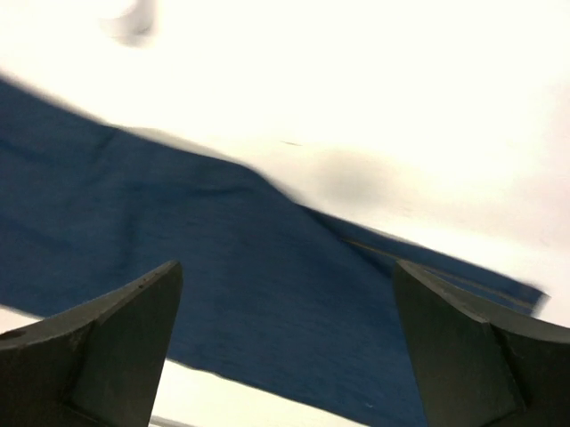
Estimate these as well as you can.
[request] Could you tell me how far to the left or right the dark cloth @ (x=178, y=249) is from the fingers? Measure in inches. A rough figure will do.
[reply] Left: 3 inches.
